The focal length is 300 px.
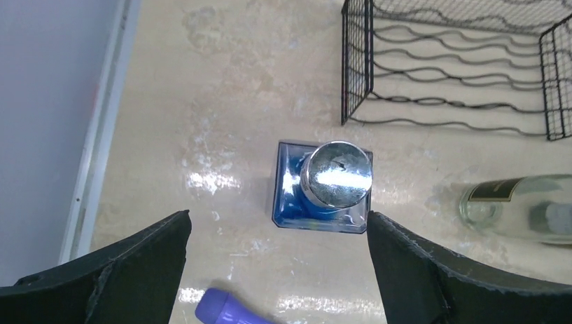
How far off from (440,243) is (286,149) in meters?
0.394

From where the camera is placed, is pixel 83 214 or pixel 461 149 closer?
pixel 83 214

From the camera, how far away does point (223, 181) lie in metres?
0.449

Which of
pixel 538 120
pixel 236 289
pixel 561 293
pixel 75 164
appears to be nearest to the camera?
pixel 561 293

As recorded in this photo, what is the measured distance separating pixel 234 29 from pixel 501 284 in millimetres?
507

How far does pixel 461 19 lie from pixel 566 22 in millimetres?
205

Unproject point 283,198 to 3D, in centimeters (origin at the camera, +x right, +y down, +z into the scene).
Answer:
(-0.2, 2.1, 17.5)

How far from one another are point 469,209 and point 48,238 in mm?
617

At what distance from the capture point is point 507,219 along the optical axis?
0.370 m

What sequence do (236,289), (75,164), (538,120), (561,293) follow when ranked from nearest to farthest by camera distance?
(561,293), (236,289), (75,164), (538,120)

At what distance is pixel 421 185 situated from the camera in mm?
470

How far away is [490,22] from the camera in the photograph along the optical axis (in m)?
0.524

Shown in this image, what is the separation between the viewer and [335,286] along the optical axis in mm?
437

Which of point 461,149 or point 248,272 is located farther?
point 461,149

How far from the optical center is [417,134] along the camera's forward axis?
0.483 metres

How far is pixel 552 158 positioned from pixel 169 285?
24.71 inches

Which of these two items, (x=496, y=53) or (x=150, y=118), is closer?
(x=150, y=118)

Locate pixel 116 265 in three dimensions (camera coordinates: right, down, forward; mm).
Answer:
(-48, 29, 85)

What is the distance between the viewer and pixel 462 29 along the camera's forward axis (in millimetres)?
517

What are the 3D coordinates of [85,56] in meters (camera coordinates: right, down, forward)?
(-0.304, -0.159, 0.462)

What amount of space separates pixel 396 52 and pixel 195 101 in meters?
0.338

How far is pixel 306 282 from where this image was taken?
43.5cm

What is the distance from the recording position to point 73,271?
0.257 feet
